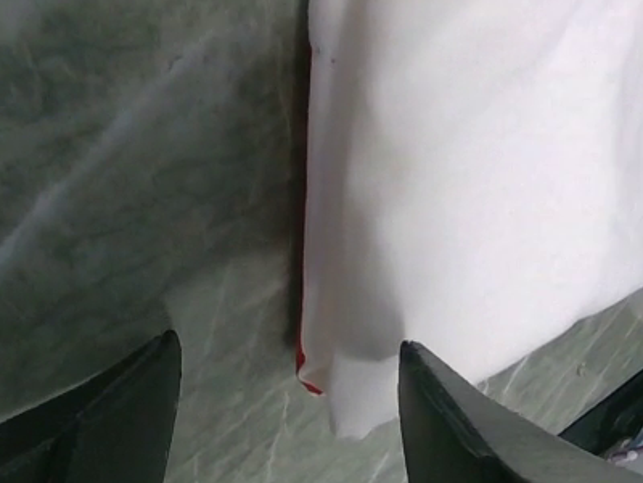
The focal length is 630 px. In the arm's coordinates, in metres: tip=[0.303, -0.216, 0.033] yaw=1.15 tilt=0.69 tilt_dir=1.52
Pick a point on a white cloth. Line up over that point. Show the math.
White cloth: at (560, 71)
Spot straight below the gripper: (236, 302)
Gap right in the picture ≈ 0.076 m
Gap up in the picture ≈ 0.054 m
Picture right, in the arm's axes = (cos(yaw), sin(yaw)) = (cos(1.15), sin(1.15)) = (0.408, 0.913)
Picture up, in the arm's axes = (-sin(yaw), cos(yaw)) = (-0.913, 0.408)
Move = gap right * picture right + gap up * picture up = 0.076 * (0.408, 0.913) + 0.054 * (-0.913, 0.408) = (-0.018, 0.091) m
New position = tip + move = (0.303, -0.216) + (-0.018, 0.091) = (0.285, -0.125) m
Length of the move = sqrt((-0.018)^2 + 0.091^2) = 0.093 m
Lined up before moving (within 0.02 m)? 0.093 >= 0.02, so no
